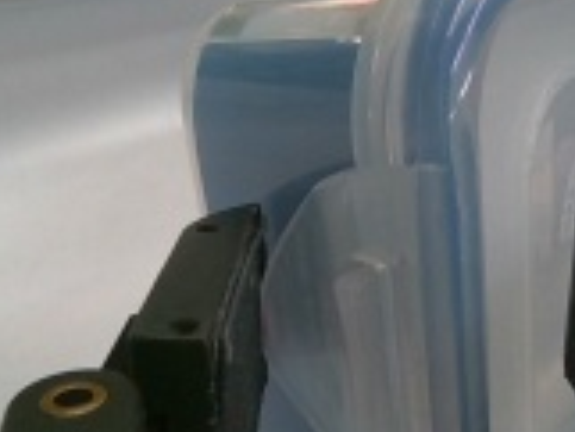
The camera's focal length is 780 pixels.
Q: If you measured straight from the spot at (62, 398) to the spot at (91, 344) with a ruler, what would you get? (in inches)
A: ~4.0 inches
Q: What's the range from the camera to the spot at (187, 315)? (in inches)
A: ~3.1 inches
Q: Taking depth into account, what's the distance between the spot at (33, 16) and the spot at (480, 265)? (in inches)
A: ~7.4 inches
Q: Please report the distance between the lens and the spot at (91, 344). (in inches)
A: ~6.7 inches
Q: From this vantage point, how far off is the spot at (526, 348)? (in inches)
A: ~4.1 inches
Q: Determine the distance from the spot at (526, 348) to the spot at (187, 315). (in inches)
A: ~2.0 inches
